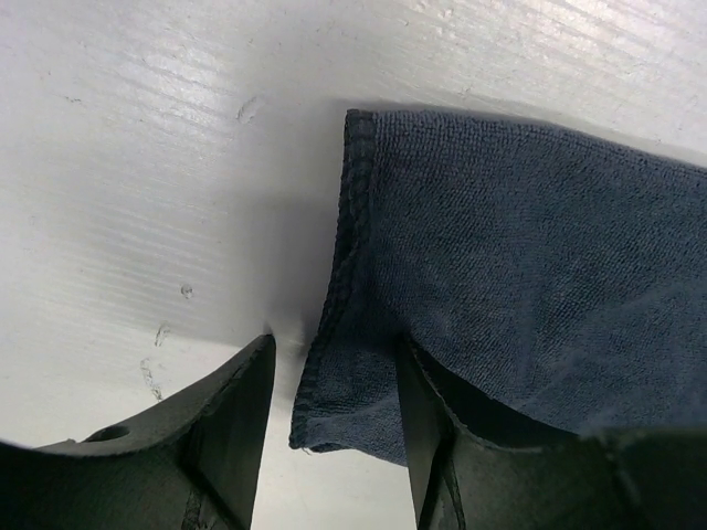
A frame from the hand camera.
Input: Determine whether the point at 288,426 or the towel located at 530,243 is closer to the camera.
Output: The towel located at 530,243
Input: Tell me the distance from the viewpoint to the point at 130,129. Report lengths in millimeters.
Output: Approx. 104mm
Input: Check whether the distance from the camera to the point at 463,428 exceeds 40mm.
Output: Yes
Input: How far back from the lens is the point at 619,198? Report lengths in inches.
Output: Approx. 4.5in
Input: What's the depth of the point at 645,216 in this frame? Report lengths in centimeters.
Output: Approx. 11.8cm
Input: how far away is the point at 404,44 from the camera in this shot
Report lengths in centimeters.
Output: Approx. 9.6cm
